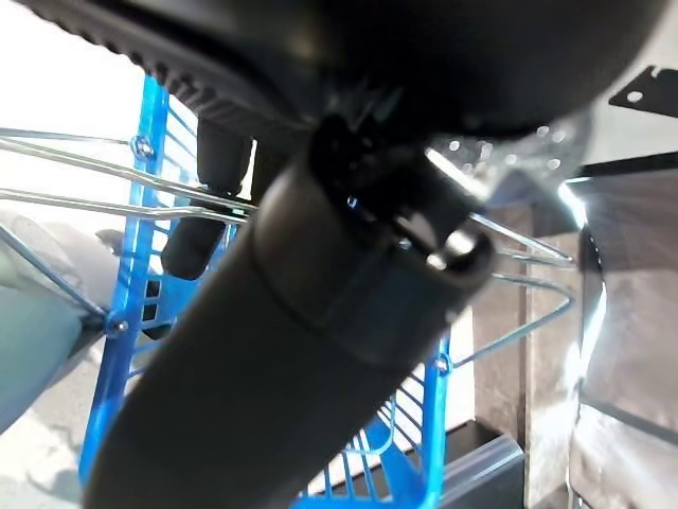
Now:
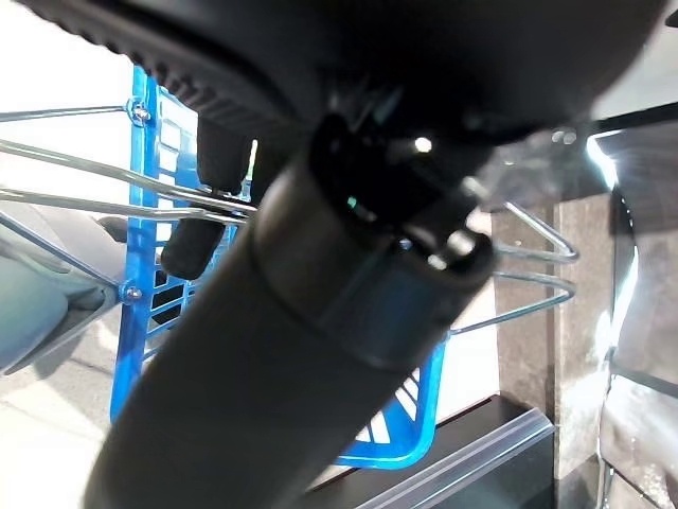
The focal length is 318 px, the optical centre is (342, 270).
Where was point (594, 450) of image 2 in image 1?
[563, 478]
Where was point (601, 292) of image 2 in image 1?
[570, 324]
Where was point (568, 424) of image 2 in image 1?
[538, 452]
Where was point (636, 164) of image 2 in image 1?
[603, 207]
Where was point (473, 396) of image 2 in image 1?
[451, 420]
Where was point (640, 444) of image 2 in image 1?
[606, 475]
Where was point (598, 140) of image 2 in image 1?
[569, 185]
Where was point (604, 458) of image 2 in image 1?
[572, 487]
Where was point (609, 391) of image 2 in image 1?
[578, 420]
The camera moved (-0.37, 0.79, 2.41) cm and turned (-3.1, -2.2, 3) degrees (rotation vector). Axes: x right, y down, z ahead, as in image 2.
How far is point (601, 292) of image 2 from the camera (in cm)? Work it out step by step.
Match in image 1: (570, 324)
Lens distortion: small
Without the rotation = (570, 324) rotated by (3.1, 2.2, -3) degrees = (590, 295)
Parallax in x = 590 − 601 = -11 px
Pixels from centre = 590 − 342 = 248 px
Depth = (focal length × move right − pixels from centre × move ahead) / parallax = (318 × (-0.37) − 248 × 2.41) / (-11) = (-117.66 − 597.68) / (-11) = -715.34 / (-11) = 65.0 cm
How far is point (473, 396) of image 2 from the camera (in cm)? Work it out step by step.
Match in image 1: (451, 420)
Lens distortion: small
Without the rotation = (451, 420) rotated by (3.1, 2.2, -3) degrees = (469, 395)
Parallax in x = 469 − 473 = -4 px, too small to triangulate
Estimated depth ≈ 74.2 cm
